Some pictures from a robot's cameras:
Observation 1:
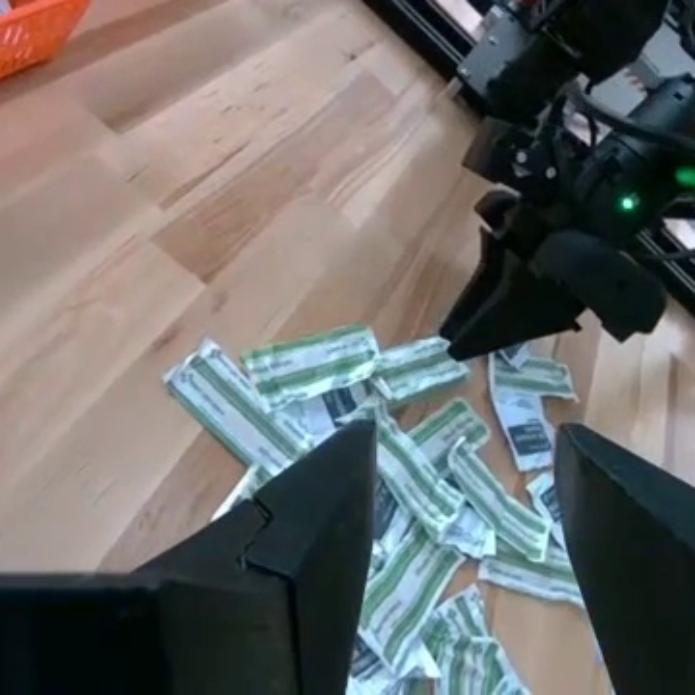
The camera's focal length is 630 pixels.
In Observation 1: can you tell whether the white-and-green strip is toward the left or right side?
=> Right
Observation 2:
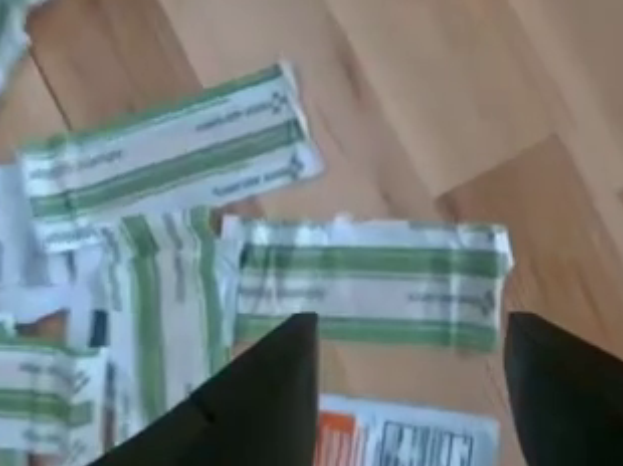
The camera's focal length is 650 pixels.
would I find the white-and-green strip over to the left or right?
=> Left
